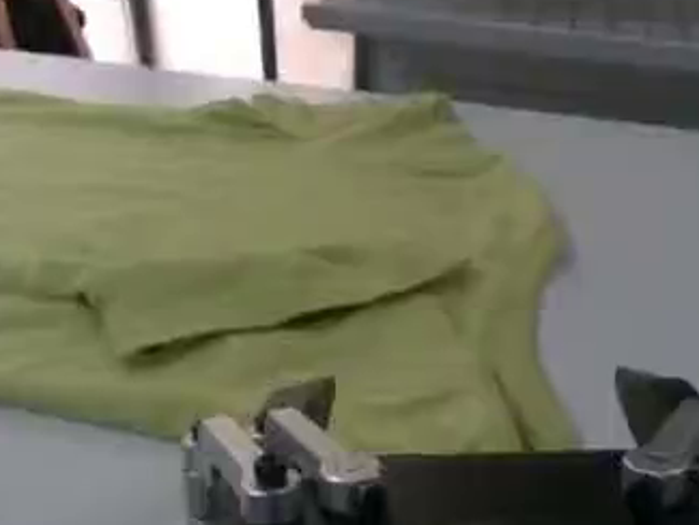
depth at the point at (37, 427) - 28.3 cm
est. distance the point at (609, 72) to the point at (37, 427) - 126.2 cm
the point at (31, 427) depth from viewpoint - 28.3 cm
range to the point at (132, 87) - 60.7 cm
estimated depth of the point at (179, 132) - 51.9 cm
the point at (609, 72)/the point at (631, 24) farther from lens - the point at (609, 72)
Euclidean the point at (33, 155)–the point at (631, 24) - 87.4 cm
the point at (179, 132) / the point at (31, 427) distance - 27.9 cm
